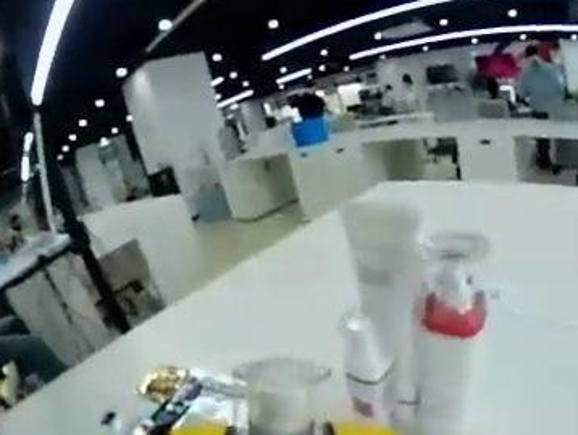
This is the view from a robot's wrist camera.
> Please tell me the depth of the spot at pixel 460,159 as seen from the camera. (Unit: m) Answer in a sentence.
The spot at pixel 460,159 sits about 2.00 m away.
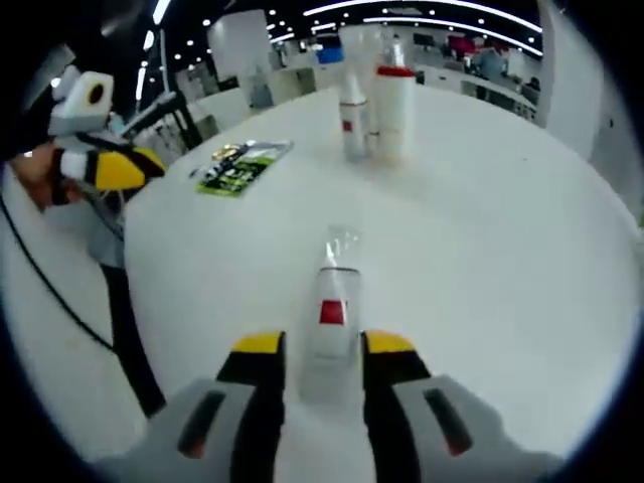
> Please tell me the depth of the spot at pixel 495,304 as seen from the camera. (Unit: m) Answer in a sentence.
The spot at pixel 495,304 sits about 0.12 m away.
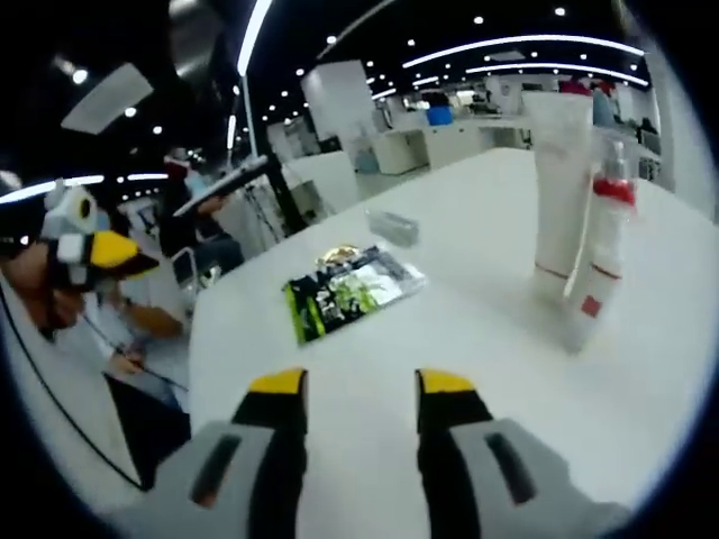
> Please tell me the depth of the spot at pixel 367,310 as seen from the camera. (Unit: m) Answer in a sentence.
The spot at pixel 367,310 sits about 0.25 m away.
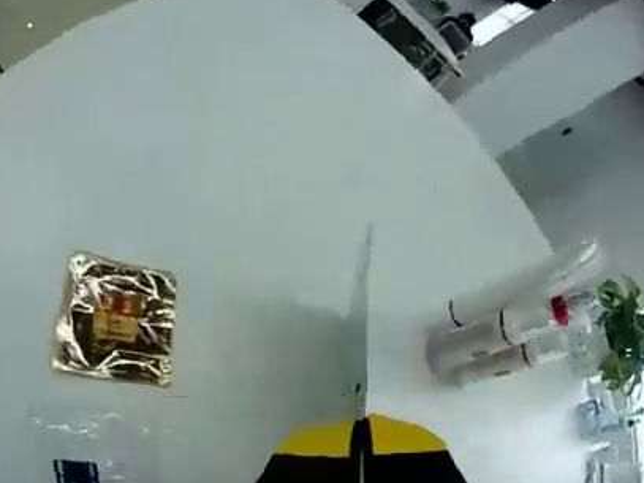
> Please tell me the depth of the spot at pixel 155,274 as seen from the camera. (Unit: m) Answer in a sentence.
The spot at pixel 155,274 sits about 0.17 m away.
